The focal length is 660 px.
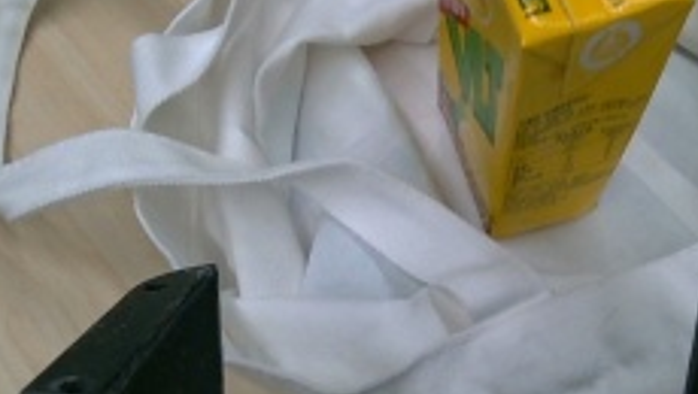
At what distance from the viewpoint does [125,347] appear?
73 mm

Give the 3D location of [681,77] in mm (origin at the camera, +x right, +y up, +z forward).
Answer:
(134, 48, 262)

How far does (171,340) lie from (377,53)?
0.695 ft

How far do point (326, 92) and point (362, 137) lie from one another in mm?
29

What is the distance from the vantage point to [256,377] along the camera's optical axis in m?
0.170

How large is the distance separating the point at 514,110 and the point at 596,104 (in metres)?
0.024

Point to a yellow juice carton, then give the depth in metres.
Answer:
[550,50], 0.145 metres

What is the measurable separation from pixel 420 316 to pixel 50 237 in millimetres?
140

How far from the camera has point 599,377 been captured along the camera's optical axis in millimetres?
165

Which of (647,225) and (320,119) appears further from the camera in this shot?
(320,119)

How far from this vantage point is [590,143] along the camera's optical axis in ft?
0.612

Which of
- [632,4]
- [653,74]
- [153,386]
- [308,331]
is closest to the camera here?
[153,386]

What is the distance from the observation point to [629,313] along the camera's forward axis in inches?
6.54

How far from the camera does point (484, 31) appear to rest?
0.169 meters

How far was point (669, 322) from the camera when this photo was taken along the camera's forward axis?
0.535ft

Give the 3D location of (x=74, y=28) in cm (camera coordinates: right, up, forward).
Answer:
(-11.4, 6.9, 28.8)

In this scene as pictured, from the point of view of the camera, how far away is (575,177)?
201 mm

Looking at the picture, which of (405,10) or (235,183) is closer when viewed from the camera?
(235,183)
